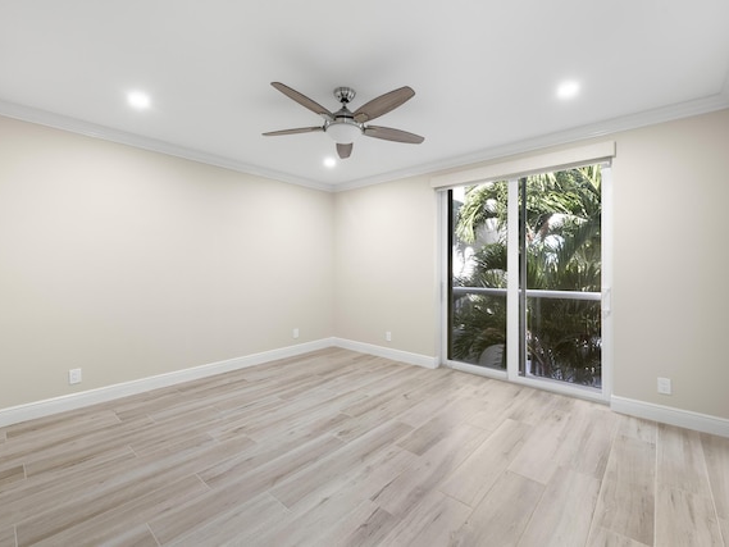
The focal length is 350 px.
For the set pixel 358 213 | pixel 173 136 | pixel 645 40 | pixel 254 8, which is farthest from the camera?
pixel 358 213

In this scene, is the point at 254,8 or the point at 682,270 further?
the point at 682,270

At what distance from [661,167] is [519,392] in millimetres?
2310

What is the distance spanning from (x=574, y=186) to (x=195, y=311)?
4172 millimetres

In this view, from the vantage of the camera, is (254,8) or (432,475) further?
(432,475)

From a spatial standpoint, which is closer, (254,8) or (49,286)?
(254,8)

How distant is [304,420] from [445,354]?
221 cm

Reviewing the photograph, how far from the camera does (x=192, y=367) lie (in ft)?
12.3

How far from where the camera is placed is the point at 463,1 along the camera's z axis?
171cm

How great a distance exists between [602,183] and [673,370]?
1.67 m

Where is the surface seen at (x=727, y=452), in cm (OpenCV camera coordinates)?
(243, 121, 244)

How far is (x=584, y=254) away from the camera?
11.3 feet

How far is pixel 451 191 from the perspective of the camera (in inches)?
173

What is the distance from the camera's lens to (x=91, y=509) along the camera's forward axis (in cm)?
174

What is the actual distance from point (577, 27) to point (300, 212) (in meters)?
3.71

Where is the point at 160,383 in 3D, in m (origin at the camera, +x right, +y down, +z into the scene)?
(-2.11, 1.14, 3.49)

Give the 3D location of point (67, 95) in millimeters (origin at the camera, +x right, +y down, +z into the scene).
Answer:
(-2228, -1332, 2489)

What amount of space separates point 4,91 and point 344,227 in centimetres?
375

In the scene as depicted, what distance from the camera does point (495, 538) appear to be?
5.33 ft

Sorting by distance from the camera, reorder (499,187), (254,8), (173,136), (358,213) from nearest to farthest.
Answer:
(254,8) < (173,136) < (499,187) < (358,213)

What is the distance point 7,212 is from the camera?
8.55 ft

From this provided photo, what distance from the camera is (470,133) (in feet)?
11.1

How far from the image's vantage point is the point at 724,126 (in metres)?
2.70
